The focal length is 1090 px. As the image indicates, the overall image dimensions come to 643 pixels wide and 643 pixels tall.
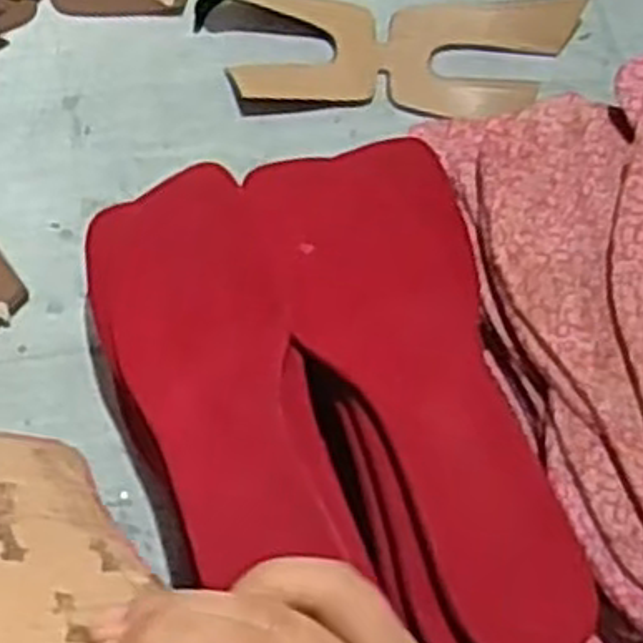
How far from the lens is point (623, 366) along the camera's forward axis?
1.665 feet

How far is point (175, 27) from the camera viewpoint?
60.9cm

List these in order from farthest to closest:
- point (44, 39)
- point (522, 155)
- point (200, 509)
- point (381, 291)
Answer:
point (44, 39) → point (522, 155) → point (381, 291) → point (200, 509)

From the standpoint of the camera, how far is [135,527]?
505 mm

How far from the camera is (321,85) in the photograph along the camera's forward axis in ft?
1.988

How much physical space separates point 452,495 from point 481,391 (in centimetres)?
4.5

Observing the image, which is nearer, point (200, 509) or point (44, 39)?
point (200, 509)

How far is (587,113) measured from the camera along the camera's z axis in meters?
0.550

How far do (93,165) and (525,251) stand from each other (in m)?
0.228

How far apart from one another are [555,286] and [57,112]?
0.909 feet

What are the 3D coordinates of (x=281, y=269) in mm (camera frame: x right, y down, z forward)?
(-18, -23, 487)

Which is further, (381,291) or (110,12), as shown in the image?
(110,12)

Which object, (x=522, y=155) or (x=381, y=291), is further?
(x=522, y=155)

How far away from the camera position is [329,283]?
0.487 metres

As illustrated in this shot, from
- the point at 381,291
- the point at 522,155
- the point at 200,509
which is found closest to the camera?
the point at 200,509

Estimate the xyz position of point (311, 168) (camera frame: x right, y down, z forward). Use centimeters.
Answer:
(-0.5, -7.2, 51.0)

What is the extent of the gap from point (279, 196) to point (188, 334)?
8.0 centimetres

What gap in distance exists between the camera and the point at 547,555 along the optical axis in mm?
438

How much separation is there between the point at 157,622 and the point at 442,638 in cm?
21.7

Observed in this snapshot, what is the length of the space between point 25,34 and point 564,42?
1.005 feet

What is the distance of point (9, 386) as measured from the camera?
0.518 meters

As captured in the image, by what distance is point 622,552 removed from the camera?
487 millimetres

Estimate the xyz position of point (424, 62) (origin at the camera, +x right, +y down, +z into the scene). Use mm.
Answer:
(58, -148, 622)
